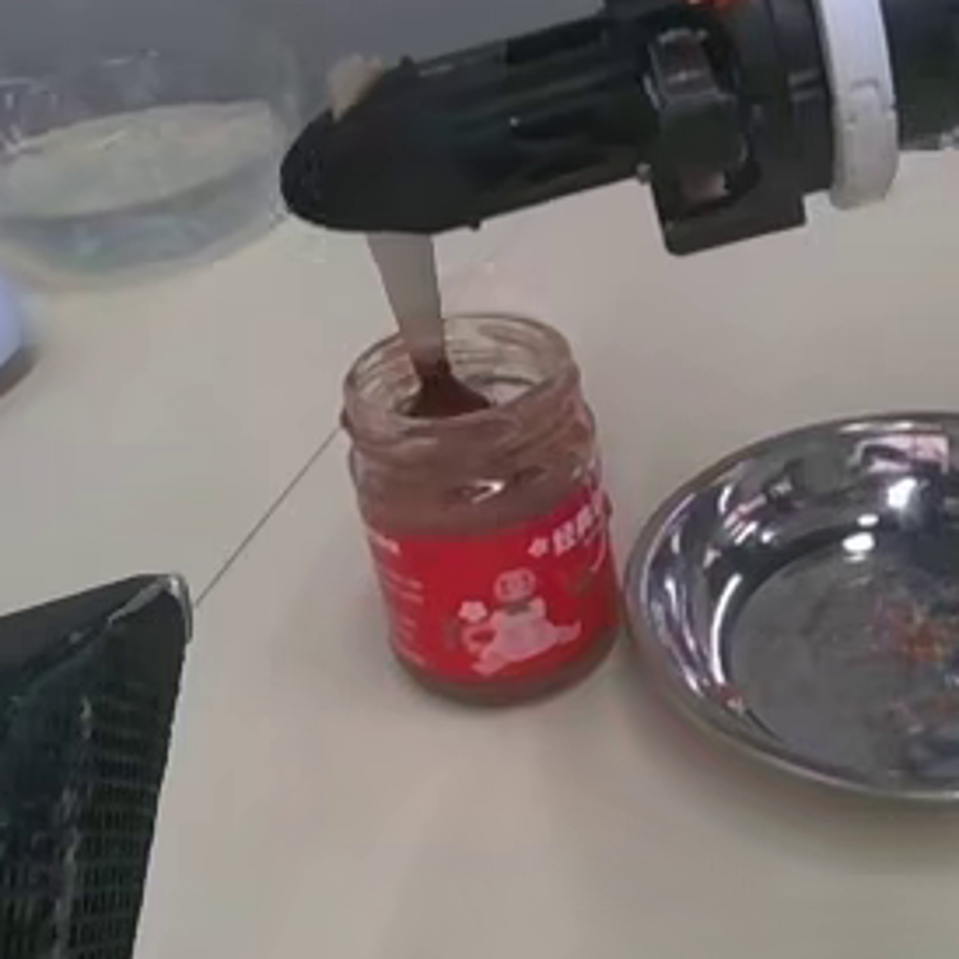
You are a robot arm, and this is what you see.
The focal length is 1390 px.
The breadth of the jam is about 54 mm.
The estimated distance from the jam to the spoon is 48 mm.
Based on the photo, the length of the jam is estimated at 86 mm.
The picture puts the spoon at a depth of 303 mm.
